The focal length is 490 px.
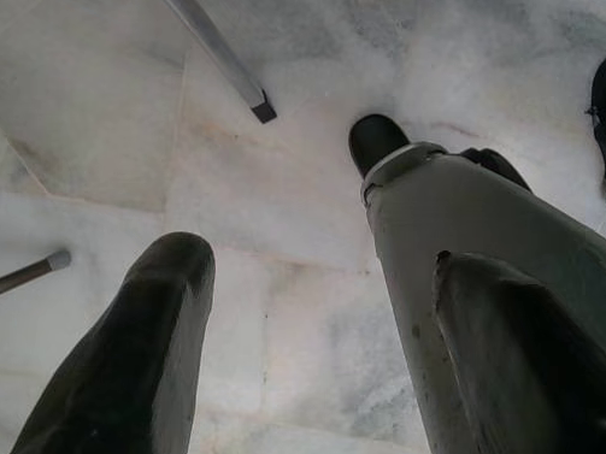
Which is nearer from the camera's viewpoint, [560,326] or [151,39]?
[560,326]

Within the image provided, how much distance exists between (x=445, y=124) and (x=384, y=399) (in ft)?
1.28

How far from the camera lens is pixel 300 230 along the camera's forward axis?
645 millimetres

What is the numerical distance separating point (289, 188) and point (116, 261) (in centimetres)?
26.7

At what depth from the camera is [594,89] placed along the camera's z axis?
583mm

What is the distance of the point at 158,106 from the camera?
0.61 metres

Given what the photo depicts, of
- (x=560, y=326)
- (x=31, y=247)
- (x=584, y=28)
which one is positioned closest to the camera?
(x=560, y=326)

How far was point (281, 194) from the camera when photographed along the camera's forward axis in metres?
0.63

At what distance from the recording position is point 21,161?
64.7cm

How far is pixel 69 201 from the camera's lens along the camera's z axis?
2.152ft

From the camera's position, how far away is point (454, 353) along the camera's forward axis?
0.10 metres

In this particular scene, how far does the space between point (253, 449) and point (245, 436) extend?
0.085 ft

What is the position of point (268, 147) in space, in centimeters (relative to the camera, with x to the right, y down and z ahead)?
(-4.4, -10.1, 61.8)

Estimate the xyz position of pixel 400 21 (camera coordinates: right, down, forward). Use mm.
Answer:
(116, -244, 573)

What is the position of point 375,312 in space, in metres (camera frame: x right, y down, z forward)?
(0.098, 0.117, 0.670)

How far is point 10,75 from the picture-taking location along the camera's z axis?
2.030 ft

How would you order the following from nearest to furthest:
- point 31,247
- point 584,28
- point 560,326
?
point 560,326 → point 584,28 → point 31,247

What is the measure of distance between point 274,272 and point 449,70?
34.0 centimetres

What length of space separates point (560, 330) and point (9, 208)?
74.8cm

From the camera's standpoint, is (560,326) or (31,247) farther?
(31,247)

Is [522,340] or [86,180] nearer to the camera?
[522,340]

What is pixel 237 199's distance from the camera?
638mm

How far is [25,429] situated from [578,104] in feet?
2.19
